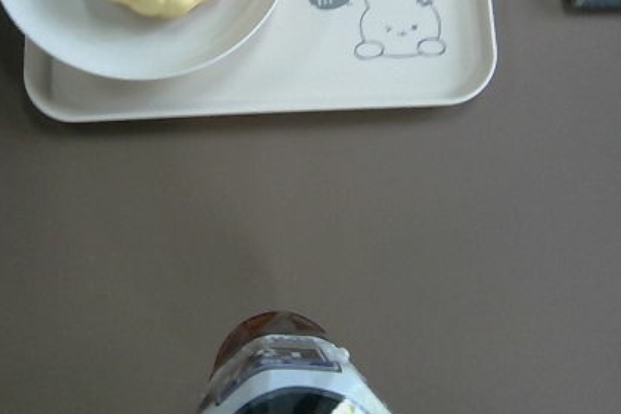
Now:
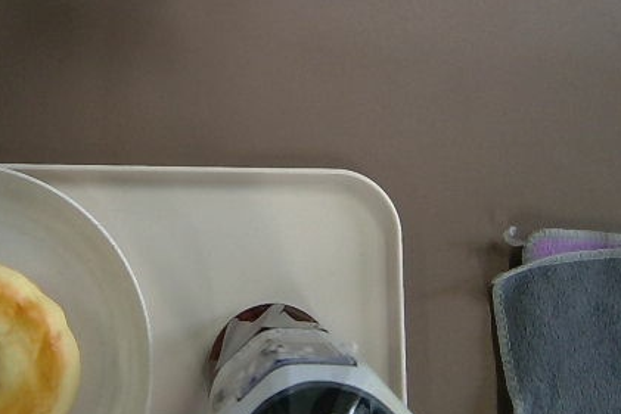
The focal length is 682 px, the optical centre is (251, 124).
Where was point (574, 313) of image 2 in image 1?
out of view
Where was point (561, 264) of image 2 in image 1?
out of view
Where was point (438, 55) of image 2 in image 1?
out of view
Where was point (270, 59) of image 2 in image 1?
out of view
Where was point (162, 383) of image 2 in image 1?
out of view
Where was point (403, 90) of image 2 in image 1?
out of view
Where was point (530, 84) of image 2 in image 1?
out of view
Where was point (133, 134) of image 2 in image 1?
out of view
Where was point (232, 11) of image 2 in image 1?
out of view
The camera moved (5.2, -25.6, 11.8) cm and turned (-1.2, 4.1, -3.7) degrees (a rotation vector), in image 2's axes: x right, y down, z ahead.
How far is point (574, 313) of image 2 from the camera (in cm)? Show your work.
Same point in image 1: out of view, so can't triangulate
Depth ≈ 35.8 cm
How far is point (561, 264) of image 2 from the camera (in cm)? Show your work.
Same point in image 1: out of view, so can't triangulate
Depth ≈ 36.1 cm
